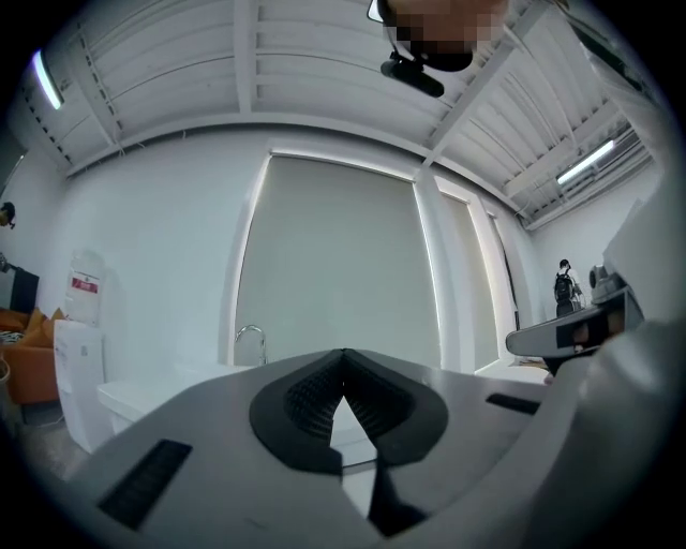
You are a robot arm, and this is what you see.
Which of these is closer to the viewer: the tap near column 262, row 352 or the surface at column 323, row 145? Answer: tap near column 262, row 352
